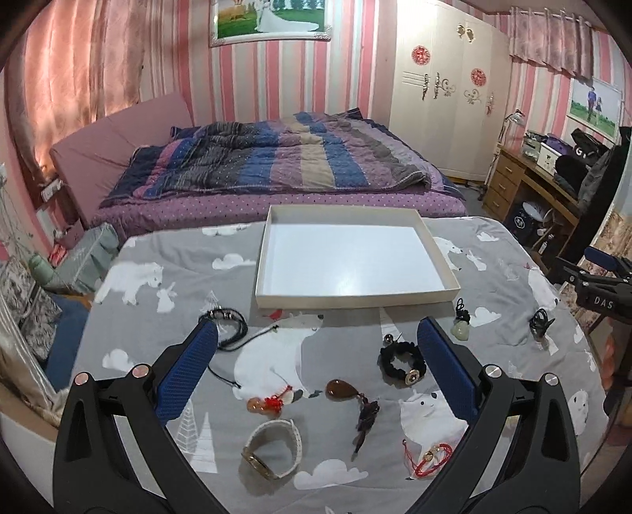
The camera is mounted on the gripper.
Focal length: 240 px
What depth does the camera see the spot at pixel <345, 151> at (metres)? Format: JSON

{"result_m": 1.480}

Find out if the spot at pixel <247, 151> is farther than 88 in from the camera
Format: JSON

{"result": false}

